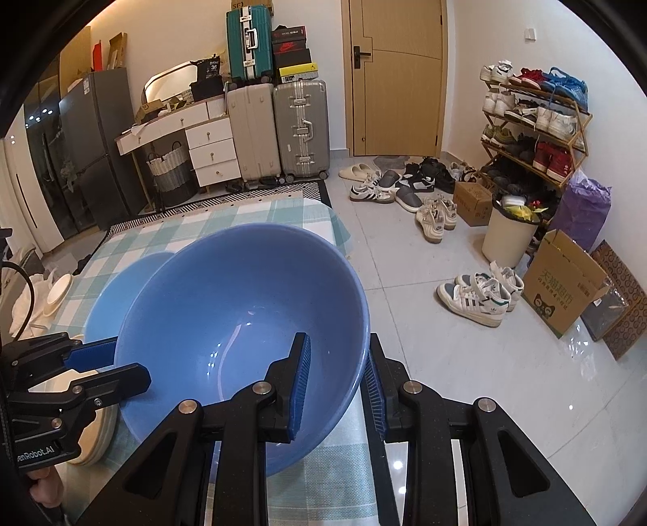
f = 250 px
How far is the surface at (478, 370) from the surface at (140, 398)? I need it in mm. Return JSON.
=> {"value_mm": 929}
How far is the surface at (214, 299) from the surface at (195, 369)? I need it in mm. Return JSON.
=> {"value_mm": 65}
How far is the surface at (522, 420) from the surface at (458, 97)? I need it in mm. Return JSON.
=> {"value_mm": 2725}
Judge whether the surface at (214, 299) lies more than 100 millimetres away from the camera. Return JSON.
=> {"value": true}
Given the surface at (140, 398) and the surface at (195, 369), return the one closer to the camera. Return JSON.
=> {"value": "surface at (140, 398)"}
How much farther off is the surface at (458, 97) than the surface at (522, 420)? I need it in mm. Return JSON.
=> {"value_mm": 1220}
What distance separates the surface at (478, 370) from the camera? I need it in mm. Return JSON.
=> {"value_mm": 738}
